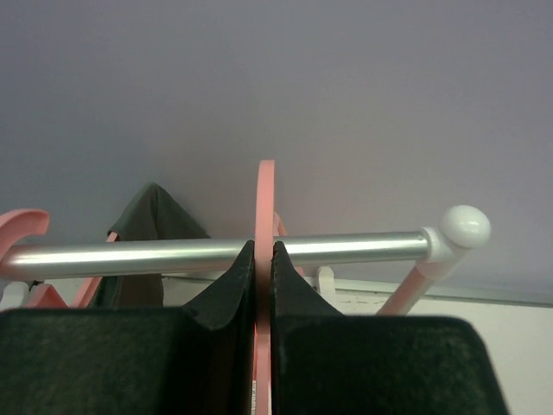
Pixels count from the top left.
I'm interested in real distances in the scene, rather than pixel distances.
[INFO] dist the point at (79, 51) to the point at (446, 305): 27.3 inches
[INFO] the point at (518, 167) distance from lens: 17.0 inches
[INFO] the point at (219, 155) or the point at (446, 305) farther away: the point at (446, 305)
[INFO] depth of the point at (79, 51): 12.6 inches
[INFO] the point at (205, 264) depth (from camera): 7.8 inches
[INFO] depth at the point at (437, 81): 13.4 inches
[INFO] the point at (362, 23) camera range: 11.8 inches
